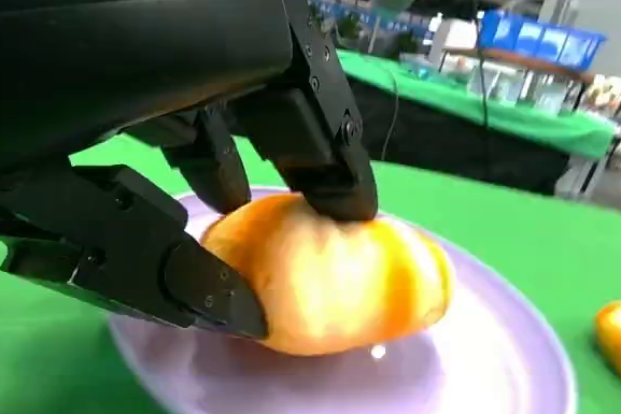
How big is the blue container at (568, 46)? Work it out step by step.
Physical size ≈ 22.5 cm
Edge pixels: (481, 27), (595, 53)
Size in the image = √((595 - 481)² + (53 - 27)²) = 117 px
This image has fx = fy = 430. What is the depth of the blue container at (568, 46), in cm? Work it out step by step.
Depth = focal length · physical size / size in the image = 430 · 22.5 / 117 = 82.7 cm
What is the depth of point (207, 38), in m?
0.069
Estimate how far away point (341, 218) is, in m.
0.145
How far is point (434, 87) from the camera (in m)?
0.798
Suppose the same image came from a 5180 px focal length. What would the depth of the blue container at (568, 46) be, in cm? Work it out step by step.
Depth = focal length · physical size / size in the image = 5180 · 22.5 / 117 = 996.2 cm
